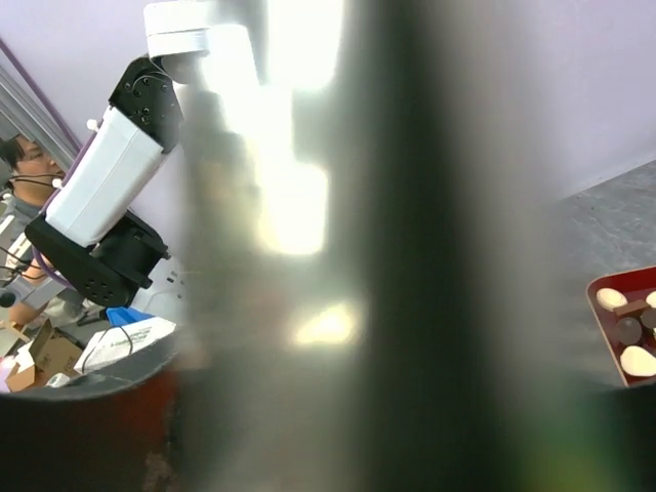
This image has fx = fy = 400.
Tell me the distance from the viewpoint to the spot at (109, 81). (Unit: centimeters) approximately 62.1 centimeters
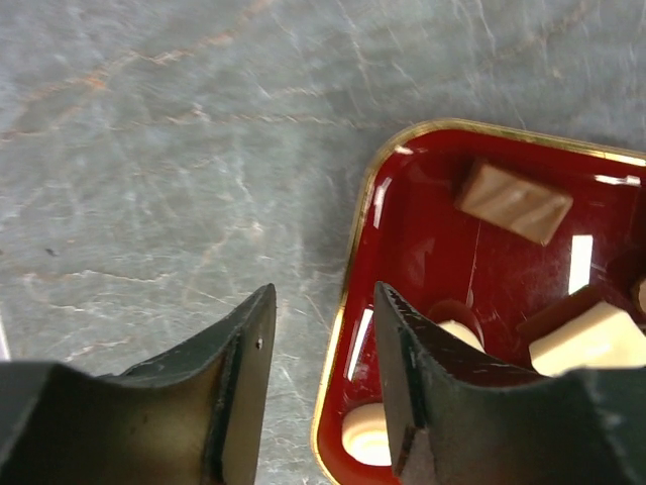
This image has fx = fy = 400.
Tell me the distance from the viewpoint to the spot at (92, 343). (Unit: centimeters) approximately 22.8 centimeters
